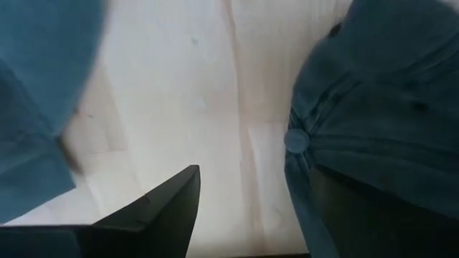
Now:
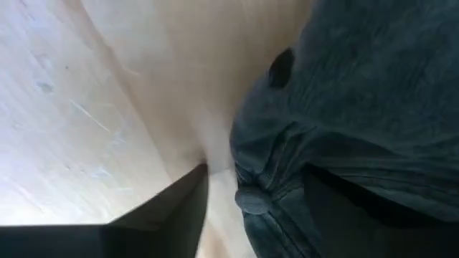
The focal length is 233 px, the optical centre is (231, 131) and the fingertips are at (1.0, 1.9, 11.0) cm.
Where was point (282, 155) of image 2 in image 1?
[324, 108]
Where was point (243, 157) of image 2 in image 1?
[299, 99]
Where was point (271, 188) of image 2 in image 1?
[311, 132]
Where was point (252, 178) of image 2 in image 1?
[300, 121]
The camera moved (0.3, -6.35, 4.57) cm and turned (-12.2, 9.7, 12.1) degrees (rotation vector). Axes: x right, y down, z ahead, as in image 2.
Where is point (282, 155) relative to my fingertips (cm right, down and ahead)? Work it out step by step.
In image 1: (324, 108)
Lens distortion: small
Corrected for the turn = (324, 108) rotated by (12.2, -9.7, -12.1) degrees = (272, 43)
Disparity in y = 43 - 155 = -112 px
Pixels from centre = 43 - 131 = -88 px
Depth = (focal length × move down - pixels from centre × move ahead) / disparity = (233 × (-6.35) - (-88) × 4.57) / (-112) = (-1479.55 - (-402.16)) / (-112) = -1077.39 / (-112) = 9.6 cm
Right of the camera = (x - centre x) × depth / focal length = (282 - 231) × 9.6 / 233 = 2.1 cm
Down from the camera = (y - centre y) × depth / focal length = (155 - 131) × 9.6 / 233 = 1.0 cm
Offset = (right, down, depth) - fingertips = (2.1, 1.0, 9.6) - (1.0, 1.9, 11.0) = (1.1, -0.9, -1.4) cm
Would closing now pinch that exact spot? maybe
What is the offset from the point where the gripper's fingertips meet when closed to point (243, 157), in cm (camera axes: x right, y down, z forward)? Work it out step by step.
In image 1: (299, 99)
Lens distortion: small
Corrected for the turn = (299, 99) rotated by (12.2, -9.7, -12.1) degrees = (247, 38)
Disparity in y = 38 - 157 = -119 px
Pixels from centre = 38 - 131 = -93 px
Depth = (focal length × move down - pixels from centre × move ahead) / disparity = (233 × (-6.35) - (-93) × 4.57) / (-119) = (-1479.55 - (-425.01)) / (-119) = -1054.54 / (-119) = 8.9 cm
Right of the camera = (x - centre x) × depth / focal length = (243 - 231) × 8.9 / 233 = 0.5 cm
Down from the camera = (y - centre y) × depth / focal length = (157 - 131) × 8.9 / 233 = 1.0 cm
Offset = (right, down, depth) - fingertips = (0.5, 1.0, 8.9) - (1.0, 1.9, 11.0) = (-0.5, -0.9, -2.1) cm
Would closing now pinch that exact spot? maybe
